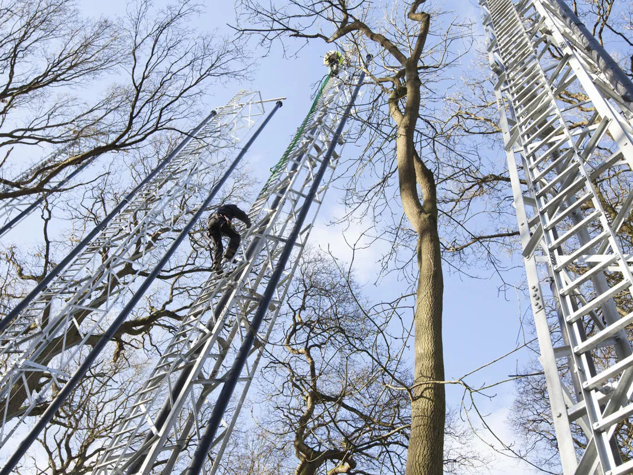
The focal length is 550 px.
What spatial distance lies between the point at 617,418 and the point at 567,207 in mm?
2280

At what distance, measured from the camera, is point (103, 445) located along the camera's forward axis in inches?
573

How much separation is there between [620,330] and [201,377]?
4417 millimetres

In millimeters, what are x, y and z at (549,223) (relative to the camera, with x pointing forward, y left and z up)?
(4793, -2024, 120)

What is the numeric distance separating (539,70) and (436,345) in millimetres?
3535

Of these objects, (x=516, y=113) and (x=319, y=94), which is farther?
(x=319, y=94)

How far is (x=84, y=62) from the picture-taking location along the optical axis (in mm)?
12464

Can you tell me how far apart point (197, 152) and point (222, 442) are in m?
7.72

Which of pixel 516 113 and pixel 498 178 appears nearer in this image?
pixel 516 113

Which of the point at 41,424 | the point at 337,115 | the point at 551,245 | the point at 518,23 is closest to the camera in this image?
the point at 551,245

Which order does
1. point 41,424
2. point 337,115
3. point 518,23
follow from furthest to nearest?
point 337,115
point 518,23
point 41,424

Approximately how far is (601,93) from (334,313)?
4.58 metres

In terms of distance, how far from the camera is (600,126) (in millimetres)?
4634

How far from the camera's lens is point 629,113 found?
448cm

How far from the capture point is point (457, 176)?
1080cm

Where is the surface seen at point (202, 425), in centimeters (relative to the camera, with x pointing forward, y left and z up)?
(1232, 250, -412)

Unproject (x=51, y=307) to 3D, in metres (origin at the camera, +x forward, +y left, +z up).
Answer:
(9.70, 4.61, -1.22)

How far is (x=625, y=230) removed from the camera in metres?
9.63

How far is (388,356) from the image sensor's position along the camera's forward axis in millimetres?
6538

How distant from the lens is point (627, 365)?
10.6 feet

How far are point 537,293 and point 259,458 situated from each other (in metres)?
9.02

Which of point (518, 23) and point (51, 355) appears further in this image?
point (51, 355)

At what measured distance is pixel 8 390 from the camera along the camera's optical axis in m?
8.31
